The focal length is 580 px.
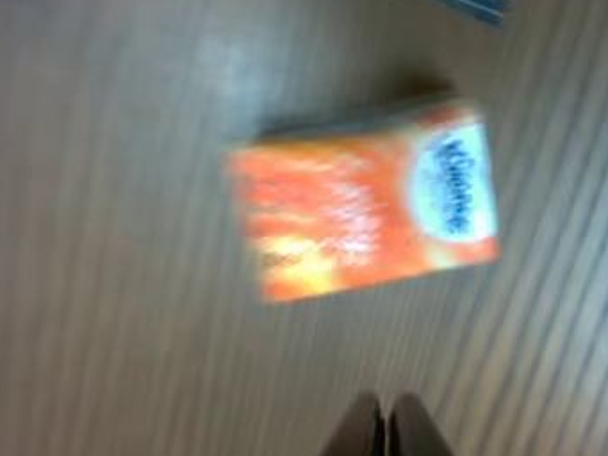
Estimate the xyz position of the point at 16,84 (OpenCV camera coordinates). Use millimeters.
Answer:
(-88, -45, 191)

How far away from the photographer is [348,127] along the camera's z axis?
7.28 inches

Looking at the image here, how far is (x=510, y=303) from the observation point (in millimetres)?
201

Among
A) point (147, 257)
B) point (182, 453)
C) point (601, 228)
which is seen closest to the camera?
point (601, 228)

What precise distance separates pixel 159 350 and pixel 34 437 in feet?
0.215

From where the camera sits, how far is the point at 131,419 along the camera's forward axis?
0.233m

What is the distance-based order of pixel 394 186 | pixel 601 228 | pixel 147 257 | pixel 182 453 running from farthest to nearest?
pixel 182 453, pixel 147 257, pixel 601 228, pixel 394 186

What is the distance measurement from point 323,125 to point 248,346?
0.086 m

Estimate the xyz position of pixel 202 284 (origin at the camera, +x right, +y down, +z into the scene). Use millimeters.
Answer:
(-34, 20, 210)

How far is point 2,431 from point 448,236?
0.617 ft

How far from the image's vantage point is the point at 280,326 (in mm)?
213

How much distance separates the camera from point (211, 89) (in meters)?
0.185

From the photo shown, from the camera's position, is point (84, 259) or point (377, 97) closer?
point (377, 97)

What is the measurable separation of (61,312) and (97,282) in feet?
0.061

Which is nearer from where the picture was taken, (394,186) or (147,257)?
(394,186)

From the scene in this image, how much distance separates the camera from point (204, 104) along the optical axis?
187 mm

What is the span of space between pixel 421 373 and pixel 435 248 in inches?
2.47

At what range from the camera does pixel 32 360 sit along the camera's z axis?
0.227 meters

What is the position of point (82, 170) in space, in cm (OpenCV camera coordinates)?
(-7.1, -1.9, 19.9)

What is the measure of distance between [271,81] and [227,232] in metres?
0.054

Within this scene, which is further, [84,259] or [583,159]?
[84,259]

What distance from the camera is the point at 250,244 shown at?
0.665 feet

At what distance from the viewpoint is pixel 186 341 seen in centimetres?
21.9
